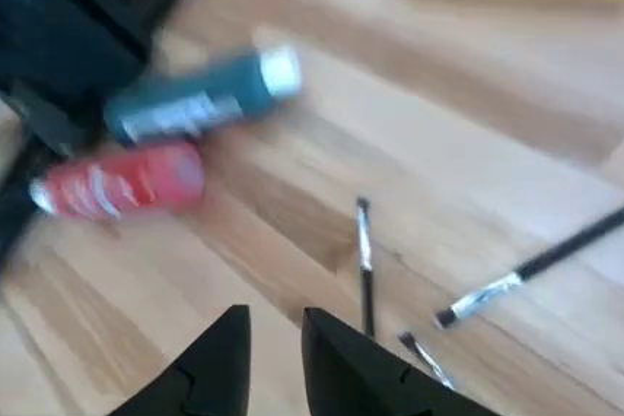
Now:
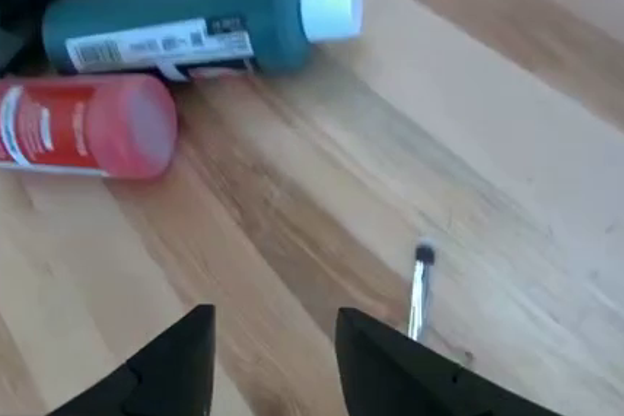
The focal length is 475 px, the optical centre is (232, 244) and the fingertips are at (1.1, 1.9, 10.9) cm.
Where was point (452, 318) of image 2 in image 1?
[384, 235]
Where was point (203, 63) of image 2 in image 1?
[212, 122]
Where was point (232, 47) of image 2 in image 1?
[228, 110]
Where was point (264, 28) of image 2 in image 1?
[245, 96]
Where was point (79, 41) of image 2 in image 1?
[132, 123]
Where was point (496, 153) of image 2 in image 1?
[394, 140]
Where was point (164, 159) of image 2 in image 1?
[202, 186]
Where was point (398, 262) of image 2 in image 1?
[351, 212]
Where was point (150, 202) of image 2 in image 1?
[199, 214]
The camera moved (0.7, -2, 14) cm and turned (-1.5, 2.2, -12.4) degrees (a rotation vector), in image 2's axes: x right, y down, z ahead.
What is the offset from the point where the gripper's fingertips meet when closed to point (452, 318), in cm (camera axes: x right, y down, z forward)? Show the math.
In image 1: (384, 235)
Lens distortion: small
With the camera's turn undone = (384, 235) rotated by (1.5, -2.2, 12.4) degrees = (364, 253)
Disparity in x = 364 - 452 = -88 px
Pixels from centre = 364 - 232 = 132 px
Depth = (focal length · move right - pixels from centre · move ahead) / disparity = (475 · 0.7 - 132 · 14) / (-88) = (332.5 - 1848) / (-88) = -1515.5 / (-88) = 17.2 cm
Right of the camera = (x - centre x) · depth / focal length = (452 - 232) · 17.2 / 475 = 8.0 cm
Down from the camera = (y - centre y) · depth / focal length = (318 - 244) · 17.2 / 475 = 2.7 cm
From the fingertips = (right, down, depth) - fingertips = (8.0, 2.7, 17.2) - (1.1, 1.9, 10.9) = (6.9, 0.8, 6.3) cm
Is that point where the fingertips would close? no
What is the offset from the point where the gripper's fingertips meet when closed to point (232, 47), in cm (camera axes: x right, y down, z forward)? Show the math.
In image 1: (228, 110)
Lens distortion: small
With the camera's turn undone = (228, 110) rotated by (1.5, -2.2, 12.4) degrees = (240, 97)
Disparity in y = 97 - 47 = 50 px
Pixels from centre = 97 - 244 = -147 px
Depth = (focal length · move down - pixels from centre · move ahead) / disparity = (475 · (-2) - (-147) · 14) / 50 = (-950 - (-2058)) / 50 = 1108 / 50 = 22.2 cm
Right of the camera = (x - centre x) · depth / focal length = (232 - 232) · 22.2 / 475 = 0.0 cm
Down from the camera = (y - centre y) · depth / focal length = (47 - 244) · 22.2 / 475 = -9.2 cm
From the fingertips = (right, down, depth) - fingertips = (0.0, -9.2, 22.2) - (1.1, 1.9, 10.9) = (-1.1, -11.1, 11.3) cm
Is that point where the fingertips would close? no
